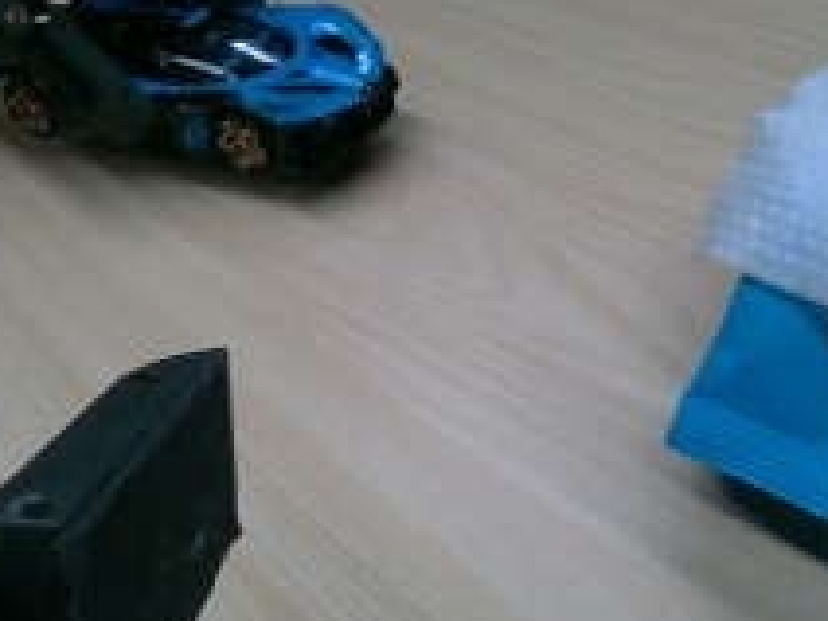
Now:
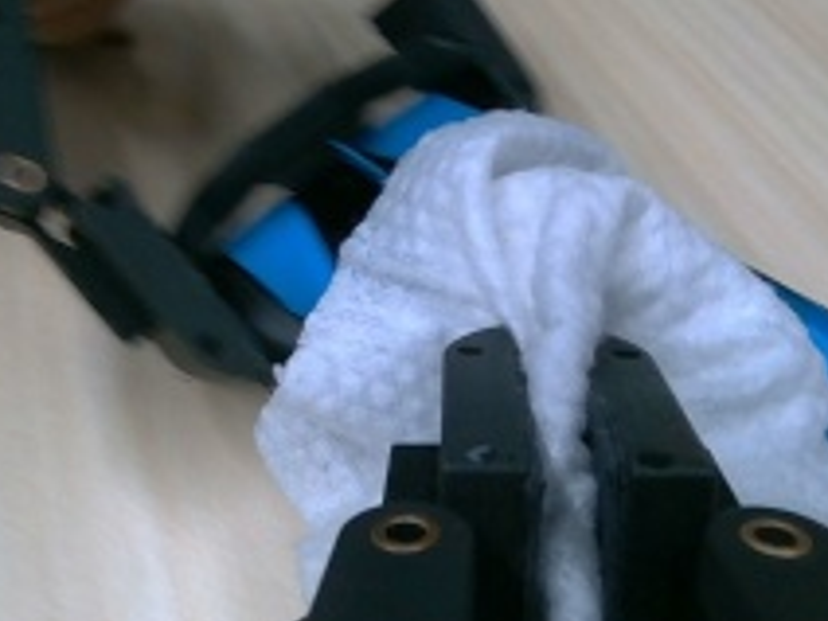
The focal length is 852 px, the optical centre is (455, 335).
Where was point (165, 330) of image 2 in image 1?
moved
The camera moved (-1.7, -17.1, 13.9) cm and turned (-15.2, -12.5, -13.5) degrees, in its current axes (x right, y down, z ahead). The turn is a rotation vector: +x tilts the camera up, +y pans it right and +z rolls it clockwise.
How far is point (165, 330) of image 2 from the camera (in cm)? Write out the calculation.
In image 1: it moved, so can't triangulate
Depth ≈ 13.1 cm
